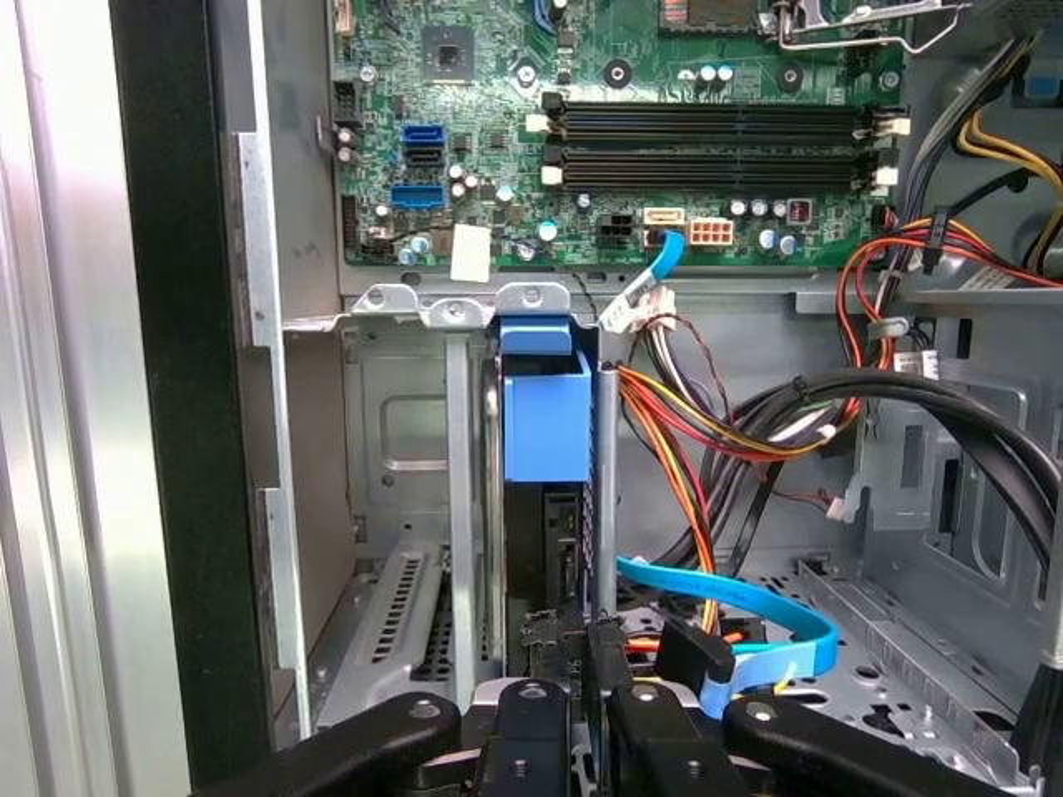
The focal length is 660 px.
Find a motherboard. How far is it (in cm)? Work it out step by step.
Location: (515, 133)
Endpoints: (334, 139), (894, 139)
Apparent size = 894 − 334 = 560 px
Real size ≈ 24.1 cm
Depth = focal length × real size ÷ apparent size = 660 × 24.1 ÷ 560 = 28.4 cm
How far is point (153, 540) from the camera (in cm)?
32.4
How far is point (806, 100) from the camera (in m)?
0.286
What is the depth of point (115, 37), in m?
0.127
